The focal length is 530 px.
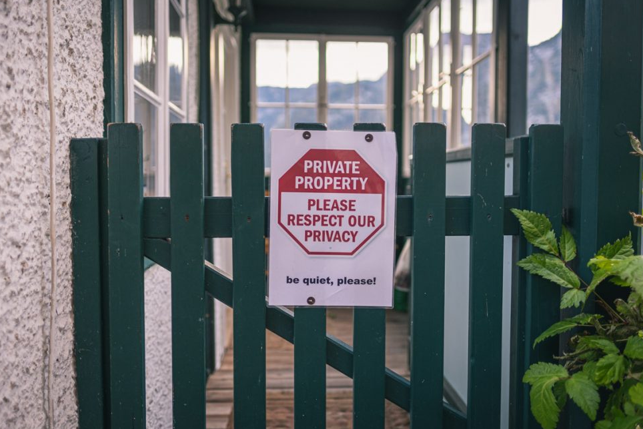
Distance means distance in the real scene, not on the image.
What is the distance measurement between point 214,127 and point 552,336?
7.93 ft

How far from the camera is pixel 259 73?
506 centimetres

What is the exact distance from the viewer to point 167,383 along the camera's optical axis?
83.4 inches

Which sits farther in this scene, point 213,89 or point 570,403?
point 213,89

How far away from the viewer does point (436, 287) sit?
120cm

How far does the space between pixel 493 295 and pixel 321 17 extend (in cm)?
433

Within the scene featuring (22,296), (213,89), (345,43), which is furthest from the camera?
(345,43)

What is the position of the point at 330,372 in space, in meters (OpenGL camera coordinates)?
(0.05, -0.95, -3.19)

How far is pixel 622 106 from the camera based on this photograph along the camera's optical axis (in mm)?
1159

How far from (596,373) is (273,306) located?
0.66 meters

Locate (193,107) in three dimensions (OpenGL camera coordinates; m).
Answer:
(-0.67, 0.55, -2.73)

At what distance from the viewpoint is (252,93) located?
5.02 m

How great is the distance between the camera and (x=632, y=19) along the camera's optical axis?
1.14 m

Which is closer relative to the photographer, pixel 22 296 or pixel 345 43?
pixel 22 296

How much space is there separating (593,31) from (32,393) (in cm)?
135

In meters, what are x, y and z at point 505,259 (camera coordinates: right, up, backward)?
(0.71, -0.17, -2.03)

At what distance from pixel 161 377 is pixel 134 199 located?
1074 mm

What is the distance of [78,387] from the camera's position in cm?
116

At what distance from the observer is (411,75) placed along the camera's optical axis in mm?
4760

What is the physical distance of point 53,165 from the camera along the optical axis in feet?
3.34

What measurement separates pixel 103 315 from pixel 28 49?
0.57 m

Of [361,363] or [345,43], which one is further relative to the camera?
[345,43]

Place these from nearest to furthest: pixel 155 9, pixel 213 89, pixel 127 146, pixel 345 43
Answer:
pixel 127 146
pixel 155 9
pixel 213 89
pixel 345 43
